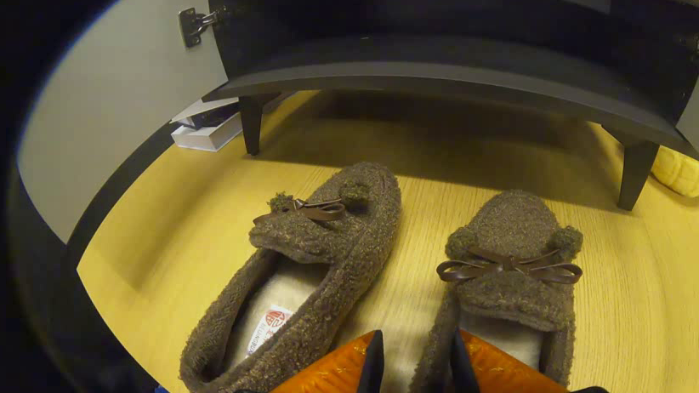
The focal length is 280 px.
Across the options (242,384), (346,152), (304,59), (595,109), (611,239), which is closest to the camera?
(242,384)

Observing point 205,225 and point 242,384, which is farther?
point 205,225

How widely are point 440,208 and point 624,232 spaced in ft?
0.670

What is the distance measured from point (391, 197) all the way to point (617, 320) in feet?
0.735

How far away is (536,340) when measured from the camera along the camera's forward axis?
110mm

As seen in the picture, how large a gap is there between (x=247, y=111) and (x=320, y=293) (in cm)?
27.4

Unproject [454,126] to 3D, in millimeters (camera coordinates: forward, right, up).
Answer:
(335, 135, 110)

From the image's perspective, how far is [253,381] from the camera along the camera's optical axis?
92mm

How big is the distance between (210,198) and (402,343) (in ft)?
0.941

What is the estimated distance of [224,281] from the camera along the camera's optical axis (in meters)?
0.223

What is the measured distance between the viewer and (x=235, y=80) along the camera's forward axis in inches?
10.59

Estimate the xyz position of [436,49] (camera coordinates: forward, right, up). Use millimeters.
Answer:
(241, 80, 180)

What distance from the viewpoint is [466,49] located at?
238mm

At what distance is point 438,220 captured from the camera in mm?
226

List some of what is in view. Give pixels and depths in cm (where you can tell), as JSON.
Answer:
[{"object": "cabinet", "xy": [448, 71], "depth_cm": 18.4}, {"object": "desk", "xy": [669, 293]}]

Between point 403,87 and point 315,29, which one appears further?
point 315,29

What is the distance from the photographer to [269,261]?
0.177 meters

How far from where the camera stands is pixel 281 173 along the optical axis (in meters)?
0.319
